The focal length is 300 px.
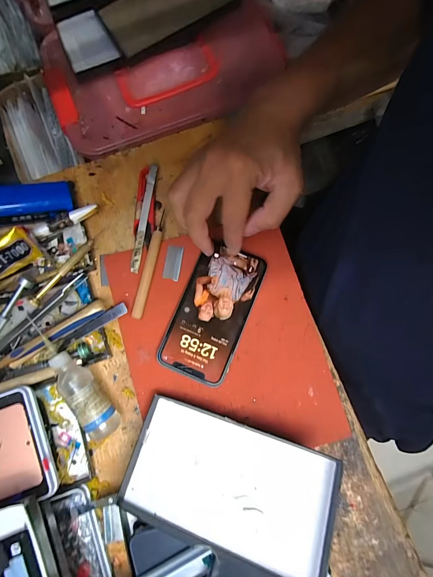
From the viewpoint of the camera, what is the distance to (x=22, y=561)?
0.644ft

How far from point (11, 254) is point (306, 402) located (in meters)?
0.347

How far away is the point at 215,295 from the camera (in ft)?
1.065

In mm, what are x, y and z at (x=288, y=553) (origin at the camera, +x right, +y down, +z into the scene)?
(58, 219, 240)

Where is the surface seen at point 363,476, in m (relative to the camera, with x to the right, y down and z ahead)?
(0.146, 0.193, 0.309)

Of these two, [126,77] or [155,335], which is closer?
[155,335]

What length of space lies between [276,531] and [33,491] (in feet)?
0.689

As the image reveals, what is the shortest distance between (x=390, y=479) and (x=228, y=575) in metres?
0.939

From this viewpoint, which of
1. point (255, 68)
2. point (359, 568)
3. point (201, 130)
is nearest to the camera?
point (359, 568)

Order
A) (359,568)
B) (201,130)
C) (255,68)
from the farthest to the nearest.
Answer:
(255,68) → (201,130) → (359,568)

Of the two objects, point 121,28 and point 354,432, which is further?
point 121,28

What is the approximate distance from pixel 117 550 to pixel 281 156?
15.62 inches

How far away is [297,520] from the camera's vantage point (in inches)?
9.84

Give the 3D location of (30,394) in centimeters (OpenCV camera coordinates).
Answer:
(-17.6, 10.0, 25.6)

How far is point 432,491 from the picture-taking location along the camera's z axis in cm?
96.4

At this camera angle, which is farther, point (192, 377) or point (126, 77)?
point (126, 77)

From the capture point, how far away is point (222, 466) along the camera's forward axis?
0.895ft

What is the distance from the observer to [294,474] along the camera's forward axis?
0.264 metres

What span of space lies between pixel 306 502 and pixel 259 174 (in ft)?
0.929

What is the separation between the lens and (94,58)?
409 millimetres

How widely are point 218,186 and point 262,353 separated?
0.572ft

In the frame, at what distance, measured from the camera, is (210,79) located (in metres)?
0.434

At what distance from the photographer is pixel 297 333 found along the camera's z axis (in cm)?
33.5
